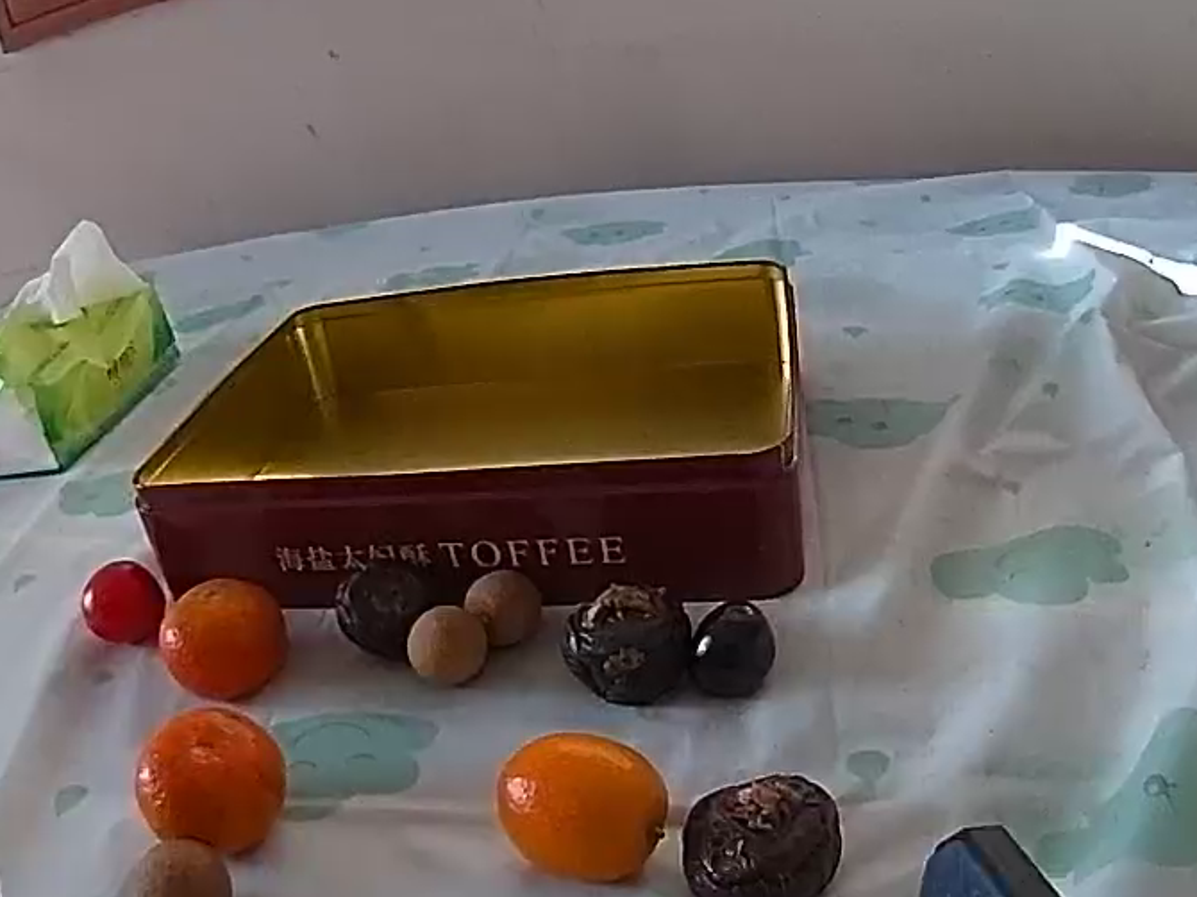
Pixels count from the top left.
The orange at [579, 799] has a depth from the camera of 24.7 cm.
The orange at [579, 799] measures 4.0 cm across.
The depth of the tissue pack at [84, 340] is 57.1 cm.
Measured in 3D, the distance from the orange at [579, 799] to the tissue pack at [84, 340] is 43.1 cm.
